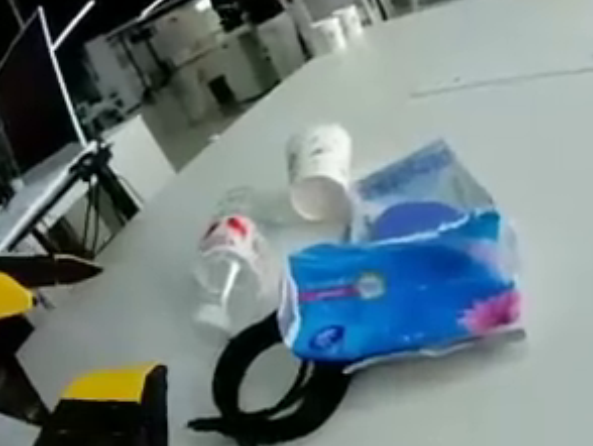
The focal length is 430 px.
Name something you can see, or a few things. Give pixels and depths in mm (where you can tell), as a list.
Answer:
- long thin strip (521, 73): 455 mm
- coiled black cable (273, 392)
- blue plastic packet (404, 271): 250 mm
- white paper cup (317, 170): 381 mm
- clear plastic bottle (224, 257)
- monitor (41, 99): 611 mm

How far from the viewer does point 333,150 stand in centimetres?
40.3

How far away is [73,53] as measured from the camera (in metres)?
4.71

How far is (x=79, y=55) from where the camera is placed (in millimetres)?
4775

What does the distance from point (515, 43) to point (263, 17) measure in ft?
10.74

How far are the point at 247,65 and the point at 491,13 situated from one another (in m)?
3.99

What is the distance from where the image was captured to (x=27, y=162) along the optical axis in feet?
2.44

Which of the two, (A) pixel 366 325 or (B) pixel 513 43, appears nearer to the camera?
(A) pixel 366 325

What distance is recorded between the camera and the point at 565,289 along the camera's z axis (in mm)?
213

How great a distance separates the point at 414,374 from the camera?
229 mm

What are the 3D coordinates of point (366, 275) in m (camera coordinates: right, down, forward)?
(0.042, 0.032, 0.255)

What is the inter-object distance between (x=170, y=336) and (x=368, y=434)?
0.760 feet

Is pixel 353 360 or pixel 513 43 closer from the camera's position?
pixel 353 360

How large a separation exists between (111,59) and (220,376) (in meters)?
5.80

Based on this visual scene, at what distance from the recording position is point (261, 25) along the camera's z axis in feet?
11.18

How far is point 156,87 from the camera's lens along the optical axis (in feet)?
17.60

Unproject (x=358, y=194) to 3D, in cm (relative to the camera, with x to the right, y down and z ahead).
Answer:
(5.7, -2.6, 38.8)

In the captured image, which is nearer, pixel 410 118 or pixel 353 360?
pixel 353 360
